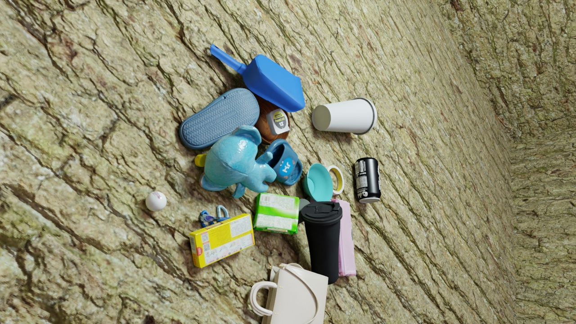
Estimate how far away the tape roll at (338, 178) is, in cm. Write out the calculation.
Edge pixels: (332, 165), (340, 193)
Actual span parallel to the image plane ≈ 9.4 cm
Span in pixels = √((340 - 332)² + (193 - 165)²) = 29 px
Focal length ≈ 410 px
Depth = focal length · actual span / span in pixels = 410 · 9.4 / 29 = 132.9 cm
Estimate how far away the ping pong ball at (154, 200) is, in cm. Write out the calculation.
Edge pixels: (145, 201), (166, 201)
Actual span parallel to the image plane ≈ 4.3 cm
Span in pixels = 166 - 145 = 21 px
Depth = focal length · actual span / span in pixels = 410 · 4.3 / 21 = 84.0 cm
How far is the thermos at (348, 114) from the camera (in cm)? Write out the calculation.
Edge pixels: (312, 124), (377, 111)
Actual span parallel to the image plane ≈ 21.6 cm
Span in pixels = √((377 - 312)² + (124 - 111)²) = 66 px
Depth = focal length · actual span / span in pixels = 410 · 21.6 / 66 = 134.2 cm
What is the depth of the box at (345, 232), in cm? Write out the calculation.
Edge pixels: (340, 199), (348, 276)
Actual span parallel to the image plane ≈ 23.3 cm
Span in pixels = √((348 - 340)² + (276 - 199)²) = 77 px
Depth = focal length · actual span / span in pixels = 410 · 23.3 / 77 = 124.1 cm
